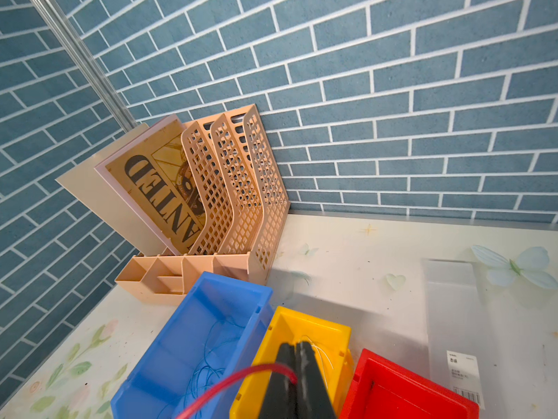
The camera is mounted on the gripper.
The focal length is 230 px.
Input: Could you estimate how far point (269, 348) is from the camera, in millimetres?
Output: 346 mm
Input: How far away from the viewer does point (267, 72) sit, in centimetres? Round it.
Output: 49 cm
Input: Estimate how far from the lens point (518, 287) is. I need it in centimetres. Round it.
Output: 36 cm
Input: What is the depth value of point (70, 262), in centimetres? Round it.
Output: 65 cm
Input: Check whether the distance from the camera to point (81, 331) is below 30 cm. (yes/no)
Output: No
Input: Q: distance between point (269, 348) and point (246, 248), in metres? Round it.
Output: 0.29 m
